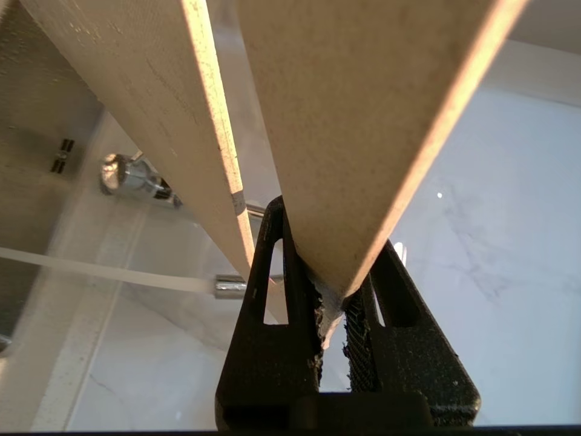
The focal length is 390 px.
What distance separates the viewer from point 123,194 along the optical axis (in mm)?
527

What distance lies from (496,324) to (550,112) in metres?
0.355

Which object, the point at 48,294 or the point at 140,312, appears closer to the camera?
the point at 48,294

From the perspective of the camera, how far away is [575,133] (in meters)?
0.626

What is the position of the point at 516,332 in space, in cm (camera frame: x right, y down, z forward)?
(31.8, 16.2, 55.2)

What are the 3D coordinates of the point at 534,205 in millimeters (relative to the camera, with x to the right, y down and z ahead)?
(370, -19, 597)

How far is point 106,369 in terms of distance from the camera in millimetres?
546

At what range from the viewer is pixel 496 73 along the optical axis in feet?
2.151

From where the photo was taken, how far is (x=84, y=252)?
1.775 feet

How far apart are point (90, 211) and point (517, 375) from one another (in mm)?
630

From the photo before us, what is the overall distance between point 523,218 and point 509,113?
17.7 cm

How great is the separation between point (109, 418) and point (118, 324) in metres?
0.127

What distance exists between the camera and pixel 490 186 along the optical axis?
60.6cm

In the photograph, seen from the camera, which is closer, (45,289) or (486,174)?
(45,289)

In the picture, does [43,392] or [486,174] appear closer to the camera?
[43,392]

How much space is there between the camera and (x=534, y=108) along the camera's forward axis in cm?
63.9

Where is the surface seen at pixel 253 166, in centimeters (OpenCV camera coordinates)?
(-5.8, -8.1, 61.8)

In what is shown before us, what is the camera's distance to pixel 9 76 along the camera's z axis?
53.9cm

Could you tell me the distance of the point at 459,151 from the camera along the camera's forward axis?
2.037ft

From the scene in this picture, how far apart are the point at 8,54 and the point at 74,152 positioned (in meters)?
0.186

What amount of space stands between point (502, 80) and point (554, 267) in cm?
31.3
